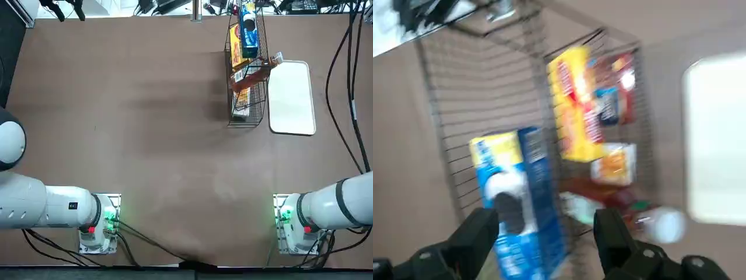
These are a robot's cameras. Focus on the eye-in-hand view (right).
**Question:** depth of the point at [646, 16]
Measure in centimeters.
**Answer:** roughly 51.4 centimeters

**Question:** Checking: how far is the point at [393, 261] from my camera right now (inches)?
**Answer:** roughly 45.5 inches

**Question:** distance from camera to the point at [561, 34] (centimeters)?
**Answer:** roughly 60.0 centimeters

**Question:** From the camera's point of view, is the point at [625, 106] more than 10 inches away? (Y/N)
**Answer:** Y

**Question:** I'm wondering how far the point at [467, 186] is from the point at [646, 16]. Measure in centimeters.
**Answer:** roughly 78.6 centimeters

